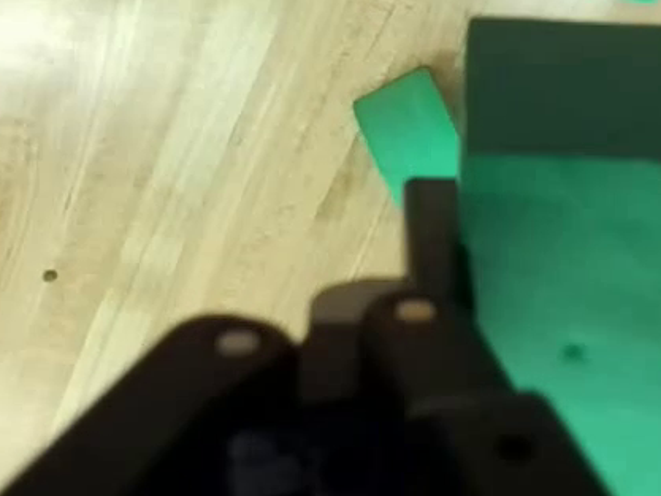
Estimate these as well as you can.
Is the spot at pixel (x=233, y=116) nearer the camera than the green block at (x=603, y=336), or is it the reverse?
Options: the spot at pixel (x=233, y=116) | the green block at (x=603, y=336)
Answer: the green block at (x=603, y=336)
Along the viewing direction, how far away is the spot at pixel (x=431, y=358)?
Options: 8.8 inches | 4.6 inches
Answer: 4.6 inches
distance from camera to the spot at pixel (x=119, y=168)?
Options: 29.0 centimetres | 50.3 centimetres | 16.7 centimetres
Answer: 50.3 centimetres
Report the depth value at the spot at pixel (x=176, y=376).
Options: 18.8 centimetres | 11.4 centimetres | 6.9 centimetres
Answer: 11.4 centimetres
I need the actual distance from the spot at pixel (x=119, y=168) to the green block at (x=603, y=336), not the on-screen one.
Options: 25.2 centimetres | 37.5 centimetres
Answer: 37.5 centimetres
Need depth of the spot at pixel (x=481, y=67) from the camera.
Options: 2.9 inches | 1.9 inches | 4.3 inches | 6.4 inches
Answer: 6.4 inches
